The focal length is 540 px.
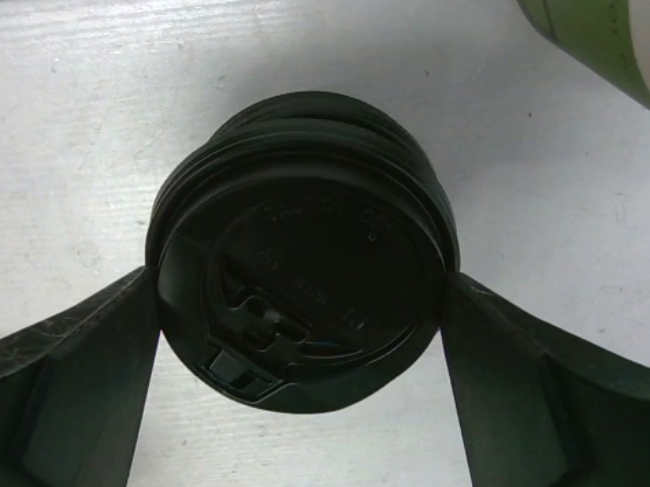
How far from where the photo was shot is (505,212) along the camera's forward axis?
0.658ft

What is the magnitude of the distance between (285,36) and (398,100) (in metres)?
0.043

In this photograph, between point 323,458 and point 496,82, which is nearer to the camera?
point 496,82

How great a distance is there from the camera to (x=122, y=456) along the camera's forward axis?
11.7cm

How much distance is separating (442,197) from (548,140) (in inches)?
2.68

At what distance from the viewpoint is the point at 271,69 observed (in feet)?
0.568

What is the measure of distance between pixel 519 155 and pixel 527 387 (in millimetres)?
118

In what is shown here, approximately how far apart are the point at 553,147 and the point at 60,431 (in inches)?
6.77

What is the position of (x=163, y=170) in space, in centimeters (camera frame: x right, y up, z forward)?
(-5.7, 2.6, 18.9)

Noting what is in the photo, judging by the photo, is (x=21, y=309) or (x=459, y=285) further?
(x=21, y=309)

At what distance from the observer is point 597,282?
21.6cm

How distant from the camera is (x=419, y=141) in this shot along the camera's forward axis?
187 mm

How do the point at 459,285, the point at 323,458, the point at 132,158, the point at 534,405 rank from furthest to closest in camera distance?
the point at 323,458 > the point at 132,158 > the point at 459,285 > the point at 534,405

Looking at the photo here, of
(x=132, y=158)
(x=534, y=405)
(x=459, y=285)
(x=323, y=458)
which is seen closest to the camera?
(x=534, y=405)

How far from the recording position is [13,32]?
6.50 inches

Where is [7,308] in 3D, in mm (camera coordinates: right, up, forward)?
(-128, -26, 215)

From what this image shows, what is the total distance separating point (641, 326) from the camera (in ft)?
0.744

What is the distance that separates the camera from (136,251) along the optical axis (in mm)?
204

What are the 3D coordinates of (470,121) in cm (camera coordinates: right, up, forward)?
(5.0, 4.2, 18.4)

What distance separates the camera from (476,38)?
0.560 feet

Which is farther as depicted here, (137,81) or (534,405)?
(137,81)

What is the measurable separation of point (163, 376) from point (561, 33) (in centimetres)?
19.7
